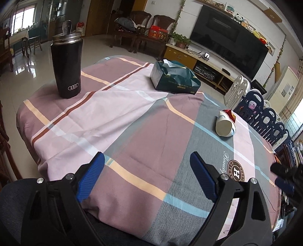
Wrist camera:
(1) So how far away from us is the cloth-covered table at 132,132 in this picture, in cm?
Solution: about 22.4 cm
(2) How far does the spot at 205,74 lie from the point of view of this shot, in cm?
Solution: about 191.4 cm
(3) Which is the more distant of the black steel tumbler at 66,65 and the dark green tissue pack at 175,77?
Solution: the dark green tissue pack
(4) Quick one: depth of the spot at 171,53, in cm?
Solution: about 192.7 cm
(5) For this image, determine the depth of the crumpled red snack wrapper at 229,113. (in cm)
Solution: about 34.0 cm
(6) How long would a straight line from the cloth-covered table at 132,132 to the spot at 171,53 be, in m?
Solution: about 2.218 m
